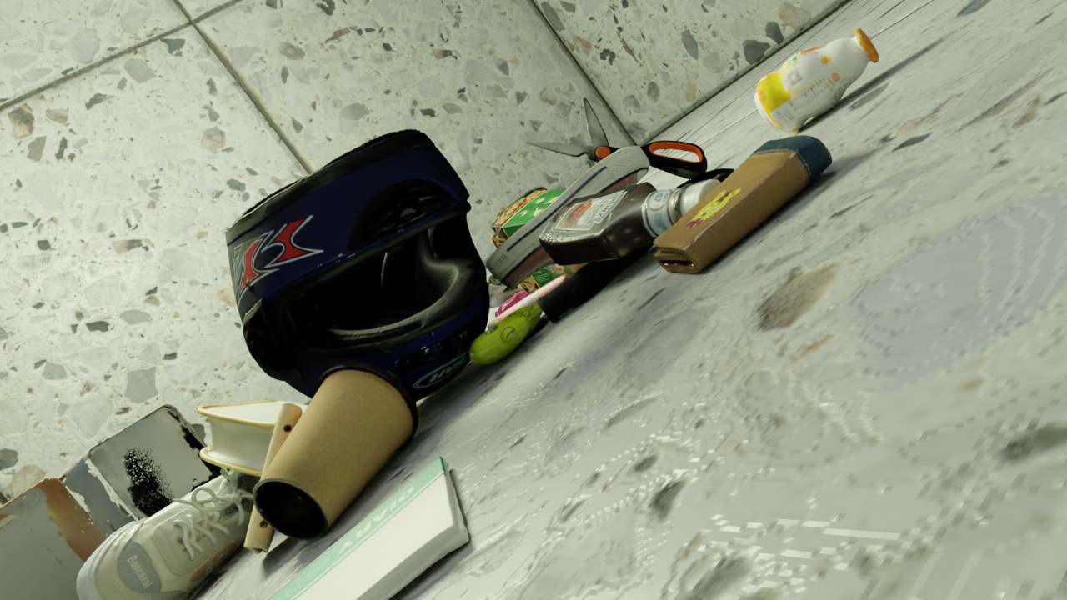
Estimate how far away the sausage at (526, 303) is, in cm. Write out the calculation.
Edge pixels: (488, 320), (565, 279)
True size ≈ 9.9 cm
Size in the image = sqrt((565 - 488)^2 + (320 - 279)^2) = 87 px
Focal length ≈ 760 px
Depth = focal length * true size / size in the image = 760 * 9.9 / 87 = 86.5 cm
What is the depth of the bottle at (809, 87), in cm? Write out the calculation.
Edge pixels: (762, 117), (870, 39)
True size ≈ 12.5 cm
Size in the image = sqrt((870 - 762)^2 + (117 - 39)^2) = 133 px
Depth = focal length * true size / size in the image = 760 * 12.5 / 133 = 71.4 cm
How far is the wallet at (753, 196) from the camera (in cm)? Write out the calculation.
Edge pixels: (660, 265), (817, 138)
True size ≈ 13.8 cm
Size in the image = sqrt((817 - 660)^2 + (265 - 138)^2) = 202 px
Depth = focal length * true size / size in the image = 760 * 13.8 / 202 = 51.9 cm
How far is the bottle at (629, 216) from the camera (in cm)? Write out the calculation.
Edge pixels: (540, 235), (717, 186)
True size ≈ 15.8 cm
Size in the image = sqrt((717 - 540)^2 + (235 - 186)^2) = 184 px
Depth = focal length * true size / size in the image = 760 * 15.8 / 184 = 65.3 cm
